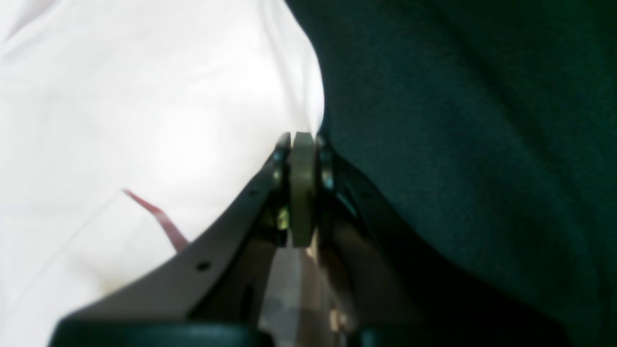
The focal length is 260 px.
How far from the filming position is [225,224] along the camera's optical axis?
0.072 m

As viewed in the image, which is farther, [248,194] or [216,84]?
[216,84]

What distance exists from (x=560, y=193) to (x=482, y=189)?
3.5 centimetres

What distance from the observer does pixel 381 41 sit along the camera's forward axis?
0.129 meters

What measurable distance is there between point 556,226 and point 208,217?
6.30 inches

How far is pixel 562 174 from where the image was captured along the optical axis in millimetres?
119

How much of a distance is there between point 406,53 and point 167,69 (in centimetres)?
12.0

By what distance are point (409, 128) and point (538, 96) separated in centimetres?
6.1

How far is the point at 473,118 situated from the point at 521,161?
2.9 centimetres

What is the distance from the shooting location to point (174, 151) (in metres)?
0.132

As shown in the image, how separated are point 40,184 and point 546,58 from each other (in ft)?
0.852

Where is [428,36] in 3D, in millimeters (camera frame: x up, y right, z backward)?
(66, 57, -127)

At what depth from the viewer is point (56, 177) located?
13.6 cm

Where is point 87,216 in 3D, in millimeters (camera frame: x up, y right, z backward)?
(-21, -113, -133)

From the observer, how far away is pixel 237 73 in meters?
0.133

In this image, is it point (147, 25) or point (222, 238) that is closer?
point (222, 238)

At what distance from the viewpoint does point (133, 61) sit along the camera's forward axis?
0.136 m

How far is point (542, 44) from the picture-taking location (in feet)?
0.403

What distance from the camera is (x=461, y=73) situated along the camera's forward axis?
0.125m

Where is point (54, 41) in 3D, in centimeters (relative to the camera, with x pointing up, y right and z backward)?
(7.1, -13.7, -14.0)
